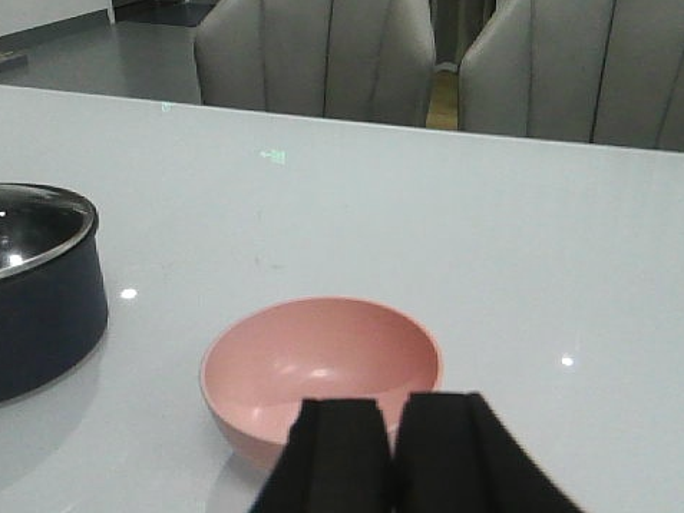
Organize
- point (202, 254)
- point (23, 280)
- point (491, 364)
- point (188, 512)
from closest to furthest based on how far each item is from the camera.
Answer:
point (188, 512), point (23, 280), point (491, 364), point (202, 254)

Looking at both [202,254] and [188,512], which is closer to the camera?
[188,512]

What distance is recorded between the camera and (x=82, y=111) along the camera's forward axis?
39.85 inches

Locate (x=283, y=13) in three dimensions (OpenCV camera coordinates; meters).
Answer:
(-0.110, -0.459, 1.343)

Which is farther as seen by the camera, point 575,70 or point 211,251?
point 575,70

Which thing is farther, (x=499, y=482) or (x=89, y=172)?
(x=89, y=172)

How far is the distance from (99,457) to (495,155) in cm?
56.7

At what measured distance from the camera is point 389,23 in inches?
49.65

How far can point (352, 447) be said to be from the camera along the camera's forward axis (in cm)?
10.0

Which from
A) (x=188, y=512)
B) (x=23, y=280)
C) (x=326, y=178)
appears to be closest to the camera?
(x=188, y=512)

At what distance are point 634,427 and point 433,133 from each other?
55.0cm

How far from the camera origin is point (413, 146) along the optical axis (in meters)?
0.86

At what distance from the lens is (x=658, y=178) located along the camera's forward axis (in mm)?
748

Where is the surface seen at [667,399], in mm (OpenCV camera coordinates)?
(209, 91, 441)

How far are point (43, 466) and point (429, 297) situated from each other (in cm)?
29.1

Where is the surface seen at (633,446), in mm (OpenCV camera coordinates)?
(171, 112, 405)

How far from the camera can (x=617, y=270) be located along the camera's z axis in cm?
58.4

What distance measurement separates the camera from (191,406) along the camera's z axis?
454 millimetres

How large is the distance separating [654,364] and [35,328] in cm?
40.4

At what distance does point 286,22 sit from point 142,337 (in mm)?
967

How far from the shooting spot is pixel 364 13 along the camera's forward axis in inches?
51.08

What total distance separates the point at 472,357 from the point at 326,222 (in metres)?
0.24

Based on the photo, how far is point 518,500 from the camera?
0.08 meters
